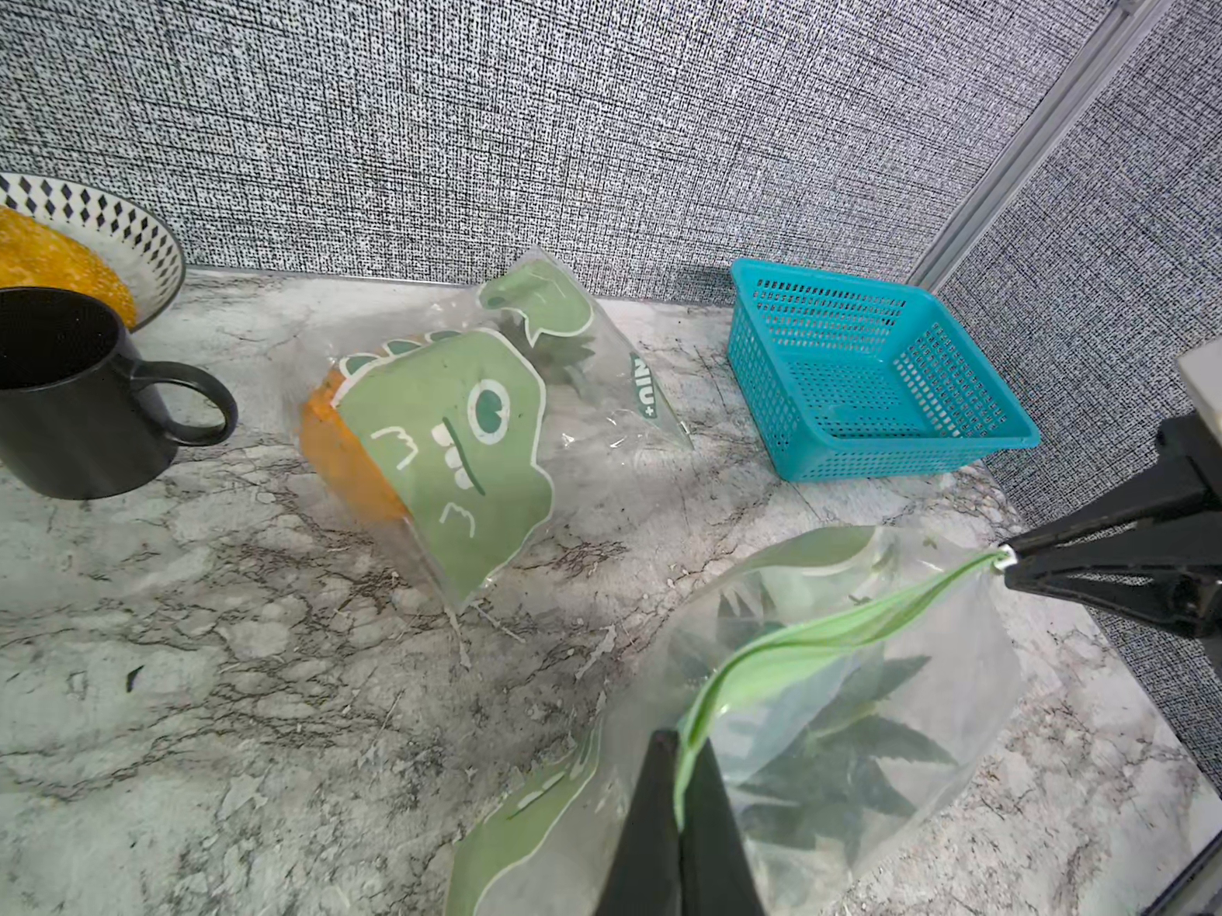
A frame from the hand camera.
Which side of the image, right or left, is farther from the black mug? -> right
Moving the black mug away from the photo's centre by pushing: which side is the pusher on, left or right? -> right
